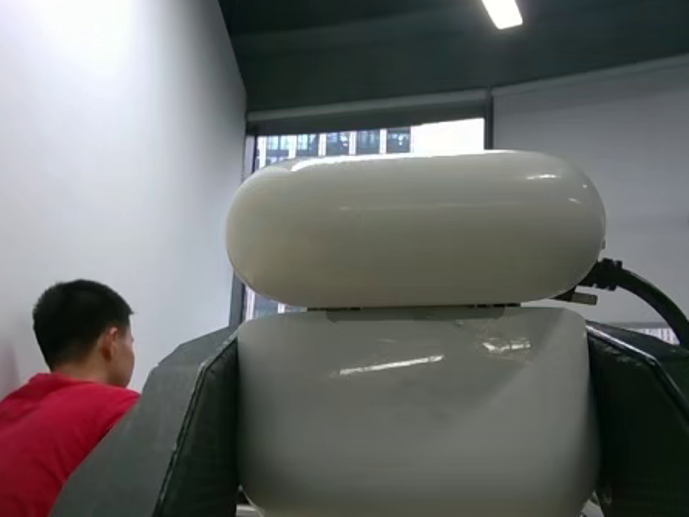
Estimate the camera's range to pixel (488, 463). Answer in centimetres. 8.0
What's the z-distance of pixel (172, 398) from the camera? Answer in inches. 2.9
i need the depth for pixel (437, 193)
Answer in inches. 3.2
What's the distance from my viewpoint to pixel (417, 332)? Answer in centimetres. 8.8
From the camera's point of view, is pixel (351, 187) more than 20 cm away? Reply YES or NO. NO.
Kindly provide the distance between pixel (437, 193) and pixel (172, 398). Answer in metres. 0.043
